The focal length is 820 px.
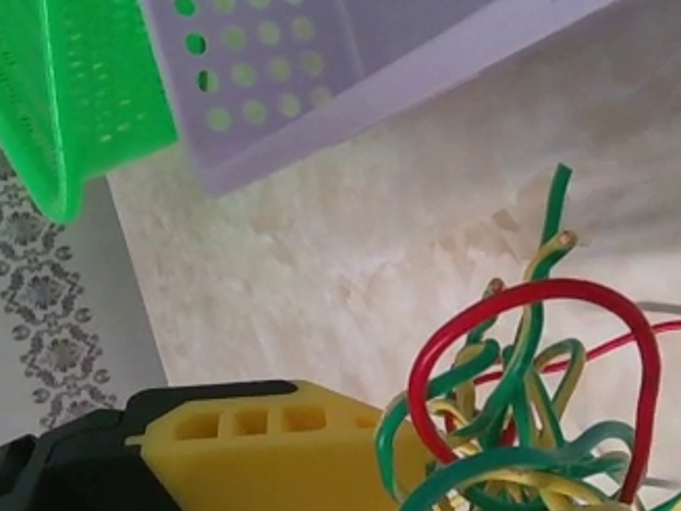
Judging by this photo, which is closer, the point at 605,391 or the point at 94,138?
the point at 605,391

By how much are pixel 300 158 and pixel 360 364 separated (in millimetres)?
193

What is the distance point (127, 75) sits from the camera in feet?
1.454

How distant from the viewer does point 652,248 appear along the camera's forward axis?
24.1 centimetres

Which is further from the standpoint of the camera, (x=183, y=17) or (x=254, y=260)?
(x=254, y=260)

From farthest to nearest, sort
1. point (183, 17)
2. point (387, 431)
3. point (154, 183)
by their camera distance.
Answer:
point (154, 183), point (183, 17), point (387, 431)

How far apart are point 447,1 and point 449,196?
0.072 metres

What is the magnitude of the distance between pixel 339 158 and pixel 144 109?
5.54 inches

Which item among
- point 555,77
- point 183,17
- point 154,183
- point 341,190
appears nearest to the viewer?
point 555,77

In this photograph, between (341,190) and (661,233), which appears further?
(341,190)

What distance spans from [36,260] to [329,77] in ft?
1.646

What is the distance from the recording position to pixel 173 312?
0.667 metres

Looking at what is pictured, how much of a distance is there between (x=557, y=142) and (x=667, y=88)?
4.6 centimetres

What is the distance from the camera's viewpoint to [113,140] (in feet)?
1.496

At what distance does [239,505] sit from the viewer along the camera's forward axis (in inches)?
6.97

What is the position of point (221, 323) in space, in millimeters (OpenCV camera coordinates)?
(-84, 48, 579)

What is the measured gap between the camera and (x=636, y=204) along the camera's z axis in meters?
0.243

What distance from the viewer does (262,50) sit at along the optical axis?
1.091 ft

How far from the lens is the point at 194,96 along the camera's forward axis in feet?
1.044

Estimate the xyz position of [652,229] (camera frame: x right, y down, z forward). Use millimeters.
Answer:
(93, -8, 240)

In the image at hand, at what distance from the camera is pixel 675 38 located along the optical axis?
0.720 ft

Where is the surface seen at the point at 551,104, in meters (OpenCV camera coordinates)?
(0.068, -0.048, 0.264)

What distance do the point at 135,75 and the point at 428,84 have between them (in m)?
0.299
